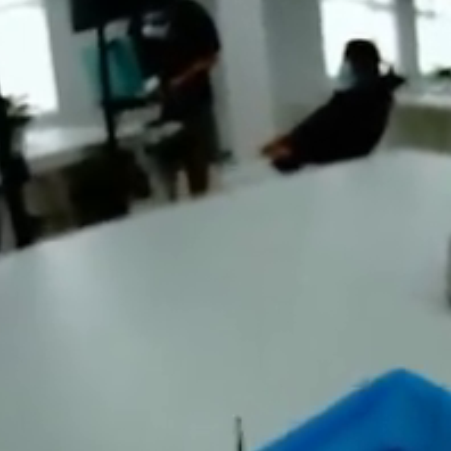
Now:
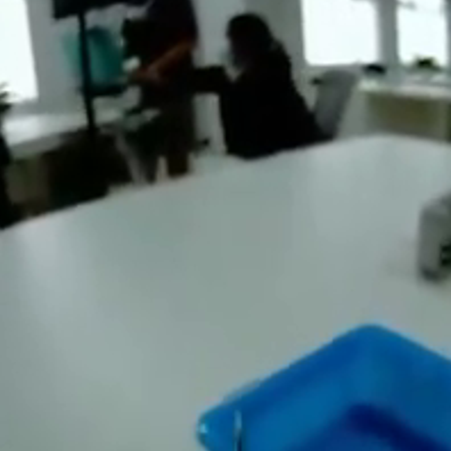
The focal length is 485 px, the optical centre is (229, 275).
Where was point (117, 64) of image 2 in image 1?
[137, 78]
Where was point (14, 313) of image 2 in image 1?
[30, 342]
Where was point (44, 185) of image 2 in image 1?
[65, 198]
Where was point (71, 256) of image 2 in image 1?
[90, 280]
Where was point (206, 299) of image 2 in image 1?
[228, 331]
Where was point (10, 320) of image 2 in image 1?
[25, 349]
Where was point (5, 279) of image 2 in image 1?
[21, 303]
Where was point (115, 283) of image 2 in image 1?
[133, 311]
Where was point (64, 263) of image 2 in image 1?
[82, 288]
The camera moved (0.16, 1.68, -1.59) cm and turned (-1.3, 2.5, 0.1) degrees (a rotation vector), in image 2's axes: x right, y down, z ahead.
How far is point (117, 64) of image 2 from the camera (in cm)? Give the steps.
Same point in image 1: (137, 78)
Lens distortion: too large to triangulate
Depth by eye ≈ 164.6 cm
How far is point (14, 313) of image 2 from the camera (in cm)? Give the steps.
Same point in image 1: (30, 342)
Lens distortion: too large to triangulate
Depth by eye ≈ 42.9 cm
